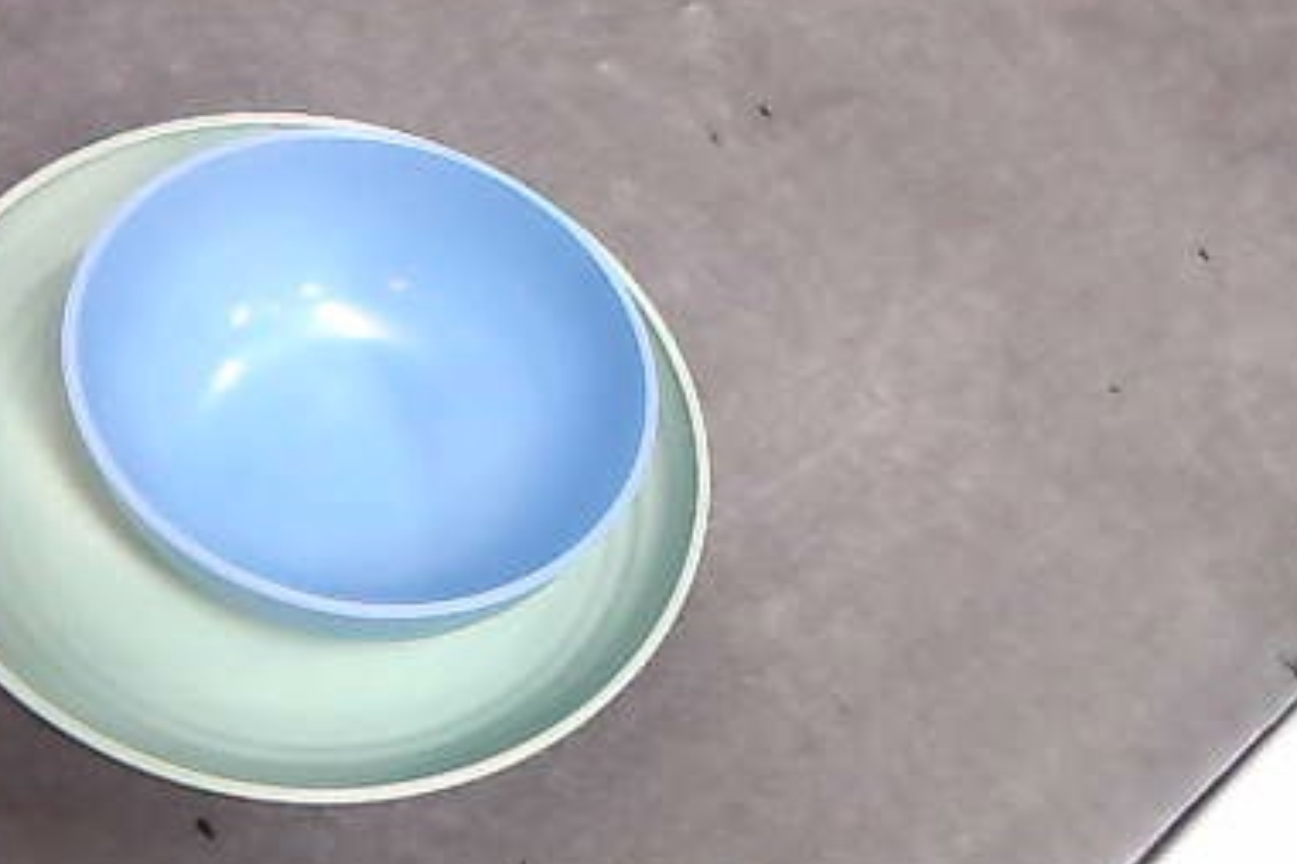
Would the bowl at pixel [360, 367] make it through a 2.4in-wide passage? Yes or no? no
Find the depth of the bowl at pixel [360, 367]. The depth is 16.6in.
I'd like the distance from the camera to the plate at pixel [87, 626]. Its depth is about 14.4in.
